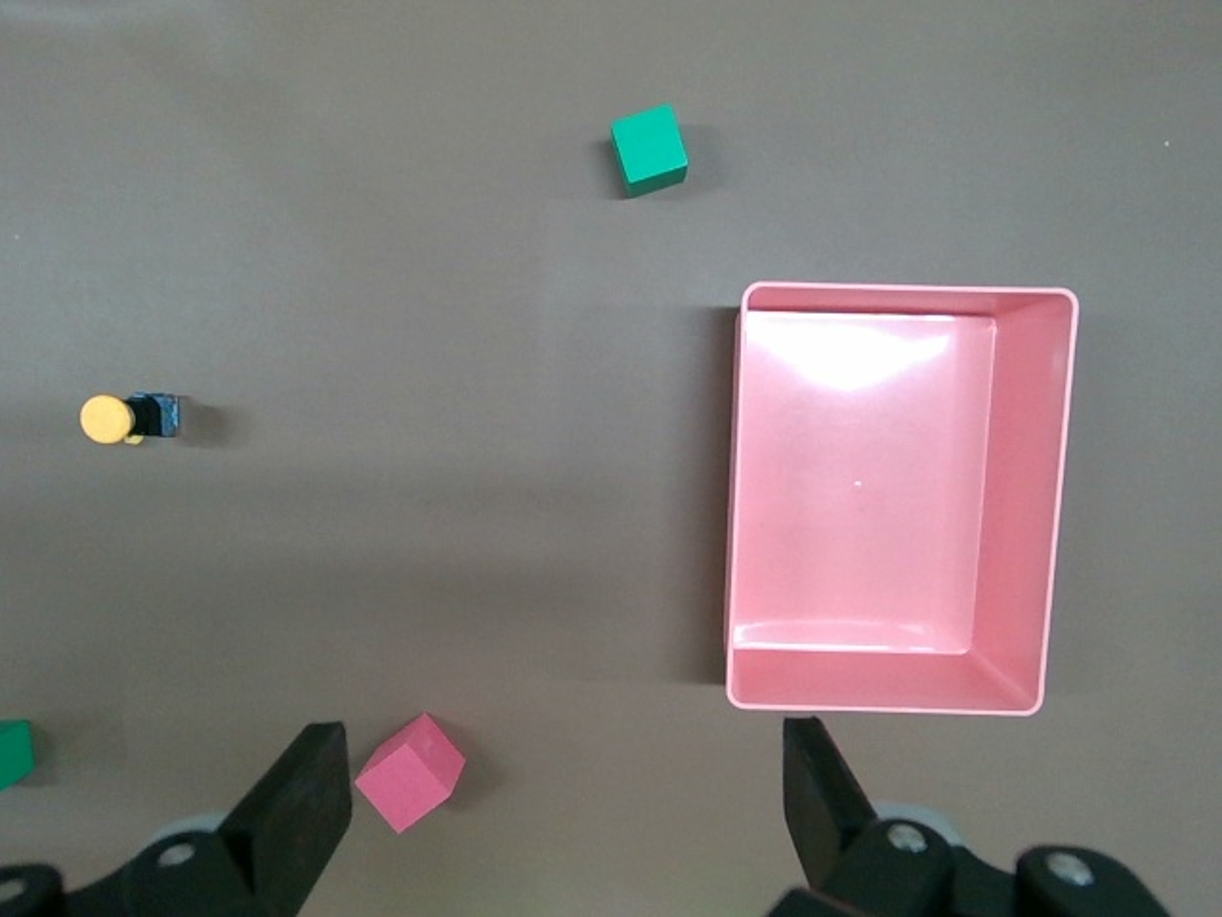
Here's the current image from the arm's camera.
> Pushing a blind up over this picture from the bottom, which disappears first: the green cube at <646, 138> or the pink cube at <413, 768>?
the pink cube
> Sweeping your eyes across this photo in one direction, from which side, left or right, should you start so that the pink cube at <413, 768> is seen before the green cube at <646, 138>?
left
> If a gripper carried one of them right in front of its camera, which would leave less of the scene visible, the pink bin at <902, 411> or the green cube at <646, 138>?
the pink bin
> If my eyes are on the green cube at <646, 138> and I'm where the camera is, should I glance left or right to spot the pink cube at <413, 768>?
left
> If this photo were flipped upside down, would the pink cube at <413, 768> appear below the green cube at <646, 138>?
no
